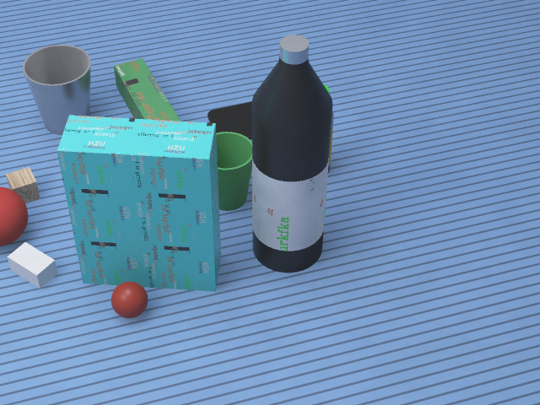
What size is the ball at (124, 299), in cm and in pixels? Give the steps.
Physical size ≈ 4.1 cm
Endpoints: (111, 299), (148, 299)
Size in the image = 148 - 111 = 37 px
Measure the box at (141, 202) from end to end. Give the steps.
Physical size ≈ 17.0 cm
Endpoints: (66, 199), (219, 207)
Size in the image = sqrt((219 - 66)^2 + (207 - 199)^2) = 153 px
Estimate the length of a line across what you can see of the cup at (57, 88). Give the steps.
Physical size ≈ 8.2 cm
Endpoints: (33, 98), (89, 76)
Size in the image = sqrt((89 - 33)^2 + (98 - 76)^2) = 60 px
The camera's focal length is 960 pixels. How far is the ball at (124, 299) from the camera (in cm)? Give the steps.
Depth = focal length * physical size / size in the image = 960 * 4.1 / 37 = 106.4 cm
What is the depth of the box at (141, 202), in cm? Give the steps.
Depth = focal length * physical size / size in the image = 960 * 17.0 / 153 = 106.7 cm
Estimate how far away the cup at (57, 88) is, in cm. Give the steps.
Depth = focal length * physical size / size in the image = 960 * 8.2 / 60 = 131.2 cm
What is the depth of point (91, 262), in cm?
113.9
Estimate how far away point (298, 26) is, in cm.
155.0
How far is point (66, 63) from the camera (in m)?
1.358
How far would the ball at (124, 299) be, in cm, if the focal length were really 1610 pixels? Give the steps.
Depth = focal length * physical size / size in the image = 1610 * 4.1 / 37 = 178.4 cm
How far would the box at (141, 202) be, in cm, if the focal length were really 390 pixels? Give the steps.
Depth = focal length * physical size / size in the image = 390 * 17.0 / 153 = 43.3 cm
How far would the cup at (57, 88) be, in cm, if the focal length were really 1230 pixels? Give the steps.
Depth = focal length * physical size / size in the image = 1230 * 8.2 / 60 = 168.1 cm
